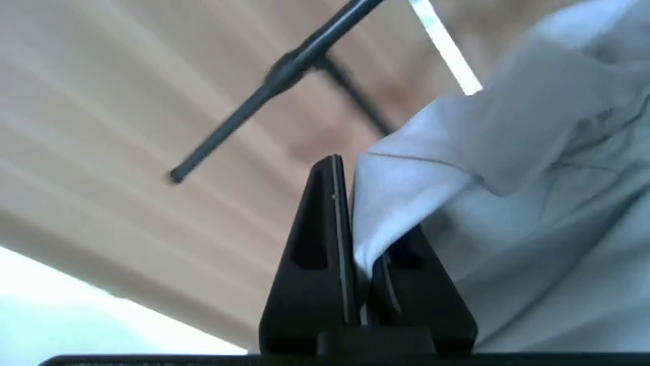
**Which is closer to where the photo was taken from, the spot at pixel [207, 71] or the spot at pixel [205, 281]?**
The spot at pixel [207, 71]

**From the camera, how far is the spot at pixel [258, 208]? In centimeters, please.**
Approx. 90.0 centimeters

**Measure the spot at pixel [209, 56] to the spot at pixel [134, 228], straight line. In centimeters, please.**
Approx. 49.1 centimeters

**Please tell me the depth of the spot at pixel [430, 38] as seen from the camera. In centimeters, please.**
Approx. 57.9 centimeters

